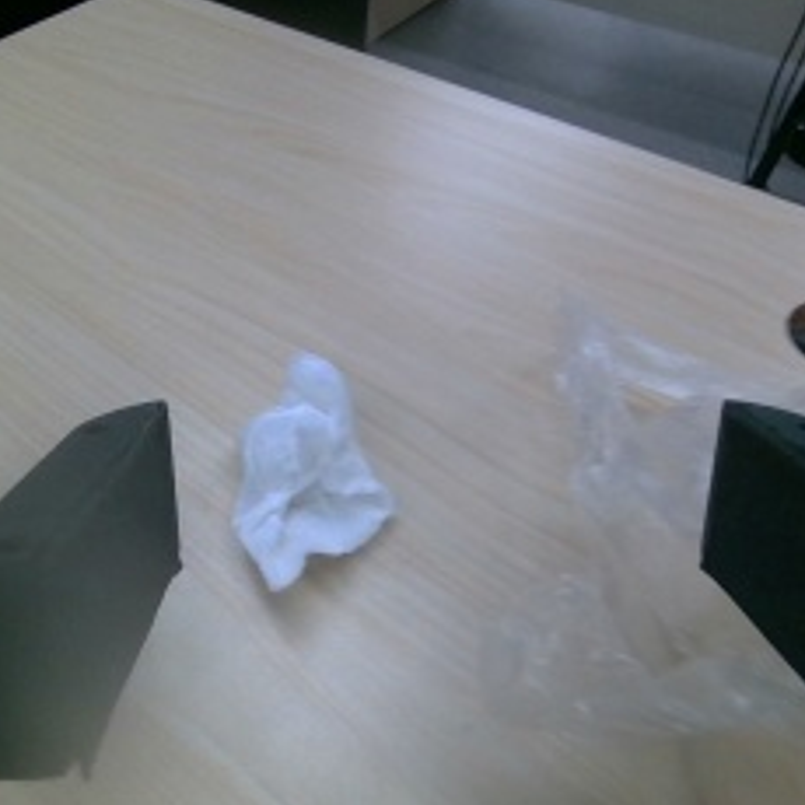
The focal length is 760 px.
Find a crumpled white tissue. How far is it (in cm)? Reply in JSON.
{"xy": [309, 474], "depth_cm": 26.8}
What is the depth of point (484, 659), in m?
0.24
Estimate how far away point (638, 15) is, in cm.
176.3
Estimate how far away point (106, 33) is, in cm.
52.1
